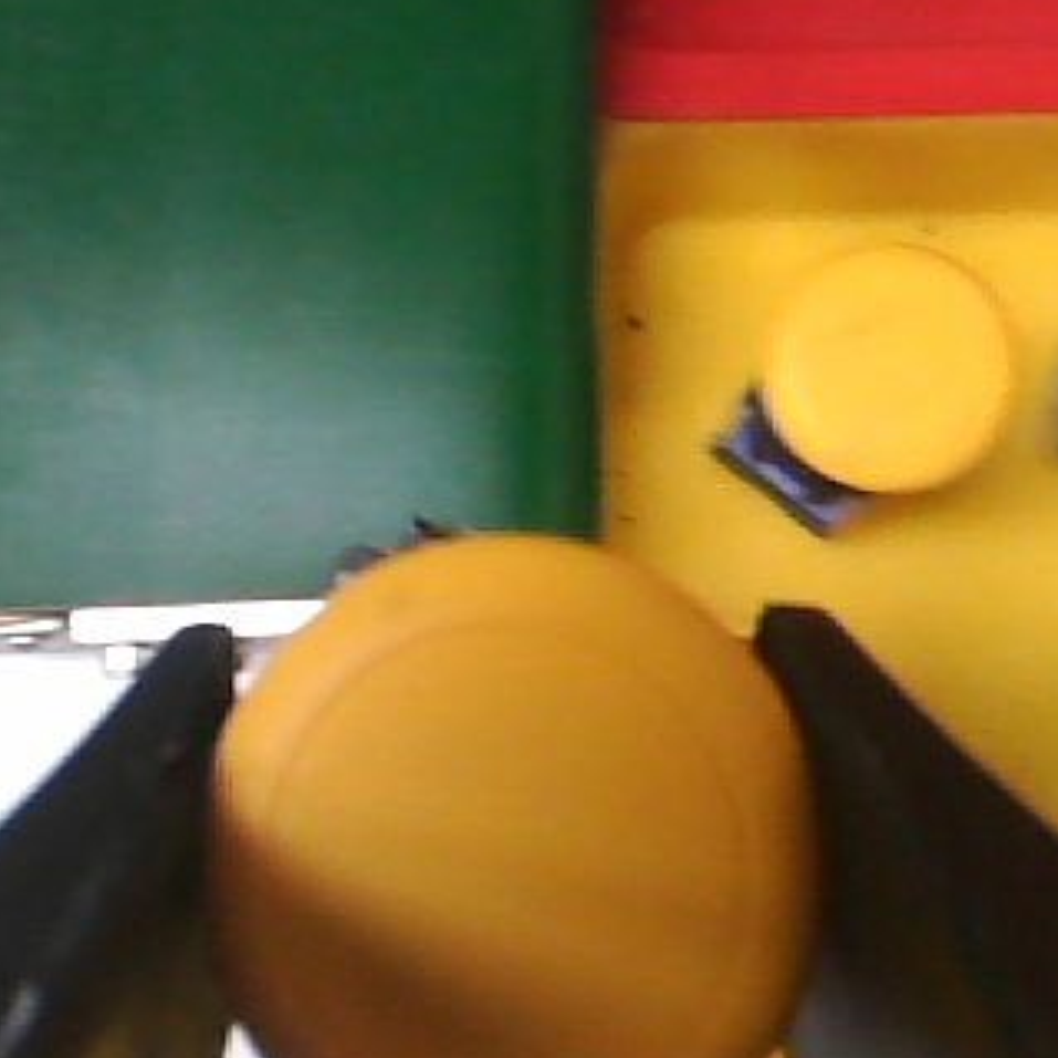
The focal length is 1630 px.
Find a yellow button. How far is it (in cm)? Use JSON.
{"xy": [515, 834], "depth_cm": 9.1}
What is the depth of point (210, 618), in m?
0.242
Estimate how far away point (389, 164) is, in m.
0.257
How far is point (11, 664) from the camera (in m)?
0.311
